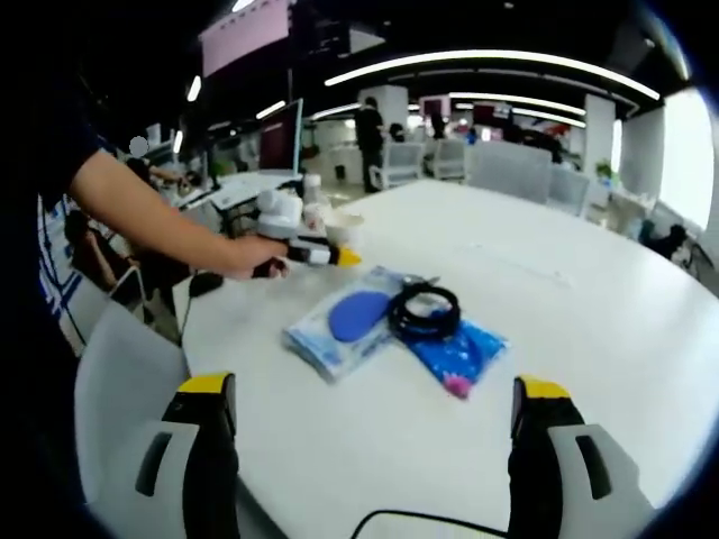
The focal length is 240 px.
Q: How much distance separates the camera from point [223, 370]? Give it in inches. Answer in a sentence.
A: Point [223, 370] is at a depth of 10.8 in.
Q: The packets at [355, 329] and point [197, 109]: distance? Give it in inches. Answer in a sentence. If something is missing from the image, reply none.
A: A string stretched from the packets at [355, 329] to point [197, 109] would measure 232.8 in.
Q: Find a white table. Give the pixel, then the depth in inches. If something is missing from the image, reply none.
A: [561, 292], 13.6 in
